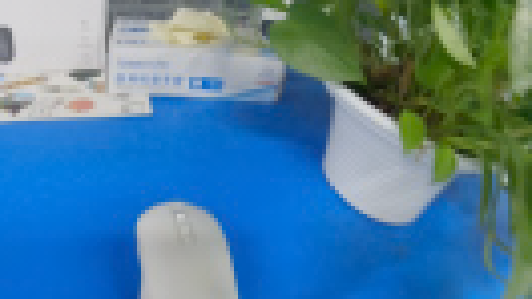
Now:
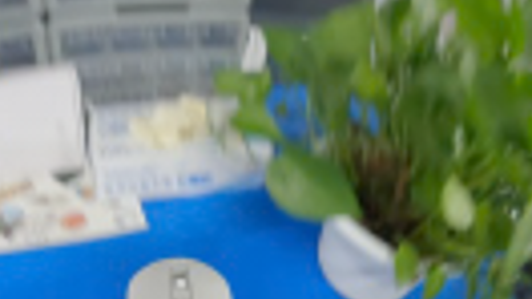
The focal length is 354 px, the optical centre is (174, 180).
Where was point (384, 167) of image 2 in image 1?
[392, 73]
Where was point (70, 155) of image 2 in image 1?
[89, 57]
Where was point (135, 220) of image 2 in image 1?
[141, 108]
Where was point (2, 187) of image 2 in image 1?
[18, 79]
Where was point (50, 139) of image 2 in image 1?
[72, 37]
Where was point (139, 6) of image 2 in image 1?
out of view
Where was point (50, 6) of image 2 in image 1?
out of view
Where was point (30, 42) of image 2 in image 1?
out of view
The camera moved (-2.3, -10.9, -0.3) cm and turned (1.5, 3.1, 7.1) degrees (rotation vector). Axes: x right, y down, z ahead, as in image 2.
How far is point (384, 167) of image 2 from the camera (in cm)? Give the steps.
Match in image 1: (392, 73)
Lens distortion: too large to triangulate
Depth ≈ 30.1 cm
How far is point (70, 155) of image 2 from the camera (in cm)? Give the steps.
Match in image 1: (89, 57)
Lens distortion: too large to triangulate
Depth ≈ 45.6 cm
